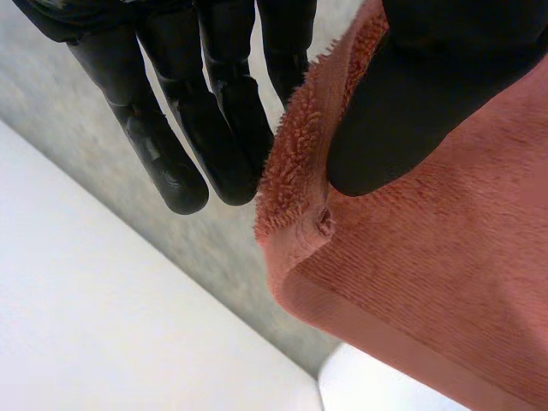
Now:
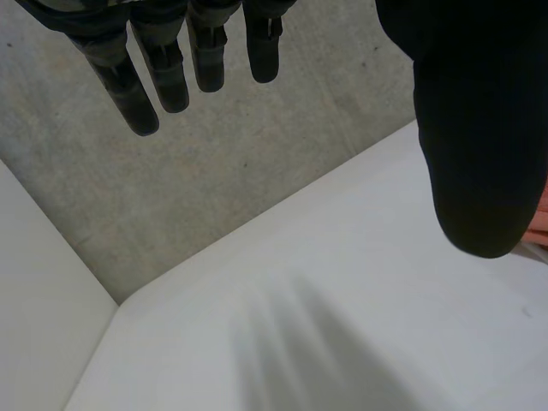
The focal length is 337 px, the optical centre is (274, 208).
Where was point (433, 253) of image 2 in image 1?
out of view
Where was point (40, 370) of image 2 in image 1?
out of view
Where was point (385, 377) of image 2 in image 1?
out of view
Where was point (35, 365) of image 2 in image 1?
out of view
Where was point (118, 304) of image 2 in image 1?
[315, 378]
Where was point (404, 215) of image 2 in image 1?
out of view
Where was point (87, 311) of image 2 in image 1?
[304, 393]
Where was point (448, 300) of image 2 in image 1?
out of view
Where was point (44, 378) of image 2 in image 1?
out of view
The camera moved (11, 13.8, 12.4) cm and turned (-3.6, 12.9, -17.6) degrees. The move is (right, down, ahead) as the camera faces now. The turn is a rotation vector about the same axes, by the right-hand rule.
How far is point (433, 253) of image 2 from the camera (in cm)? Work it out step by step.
Match in image 1: out of view, so can't triangulate
Depth by eye ≈ 27.8 cm
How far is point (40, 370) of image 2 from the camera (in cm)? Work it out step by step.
Match in image 1: out of view, so can't triangulate
Depth by eye ≈ 40.3 cm
